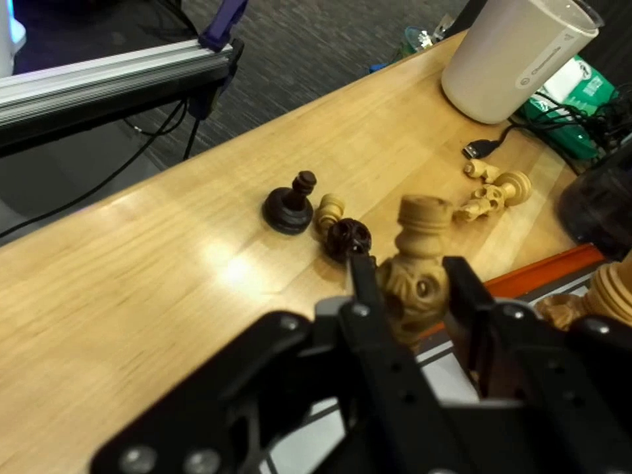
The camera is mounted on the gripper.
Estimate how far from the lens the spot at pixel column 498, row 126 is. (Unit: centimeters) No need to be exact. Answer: 50 centimeters.
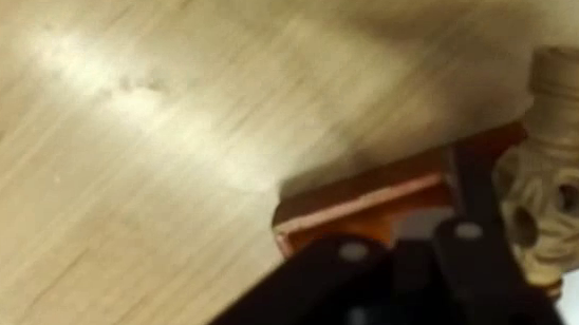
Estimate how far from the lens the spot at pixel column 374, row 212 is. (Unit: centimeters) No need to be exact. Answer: 18 centimeters.
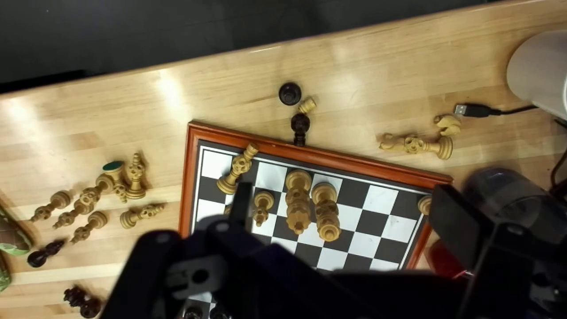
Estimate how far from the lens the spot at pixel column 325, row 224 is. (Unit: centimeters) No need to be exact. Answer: 36 centimeters.
